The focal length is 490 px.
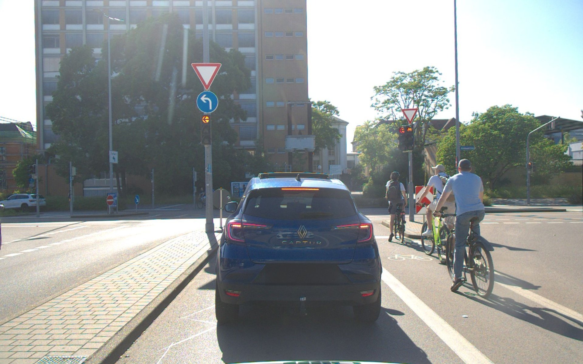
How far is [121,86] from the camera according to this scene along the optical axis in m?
49.7

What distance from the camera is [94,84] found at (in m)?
49.5

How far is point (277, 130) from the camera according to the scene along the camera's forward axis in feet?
261

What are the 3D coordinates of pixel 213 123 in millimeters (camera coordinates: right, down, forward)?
(-9087, -5803, 54143)

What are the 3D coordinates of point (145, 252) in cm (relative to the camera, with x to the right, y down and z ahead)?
(-296, 138, 962)

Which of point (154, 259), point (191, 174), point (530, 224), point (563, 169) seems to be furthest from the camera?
point (563, 169)

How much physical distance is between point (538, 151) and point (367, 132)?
35511 mm

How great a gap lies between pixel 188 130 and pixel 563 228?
1969 inches

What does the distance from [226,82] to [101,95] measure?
13.0m

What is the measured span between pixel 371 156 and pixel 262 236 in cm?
7265

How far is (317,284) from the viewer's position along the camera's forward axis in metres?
4.84

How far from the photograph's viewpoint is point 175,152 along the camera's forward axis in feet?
167

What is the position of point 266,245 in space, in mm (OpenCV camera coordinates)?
(-299, 636, 4888)

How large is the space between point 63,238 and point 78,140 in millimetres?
44157

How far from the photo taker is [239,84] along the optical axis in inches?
2192

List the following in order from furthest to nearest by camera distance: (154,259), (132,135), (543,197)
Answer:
(132,135) > (543,197) > (154,259)

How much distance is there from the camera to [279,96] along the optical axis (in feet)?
261

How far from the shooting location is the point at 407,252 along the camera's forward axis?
10.6 m

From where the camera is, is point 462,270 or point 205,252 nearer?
point 462,270

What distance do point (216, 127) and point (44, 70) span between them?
40.7 metres

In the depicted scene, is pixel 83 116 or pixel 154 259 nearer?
pixel 154 259

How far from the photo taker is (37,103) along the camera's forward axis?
77.4m
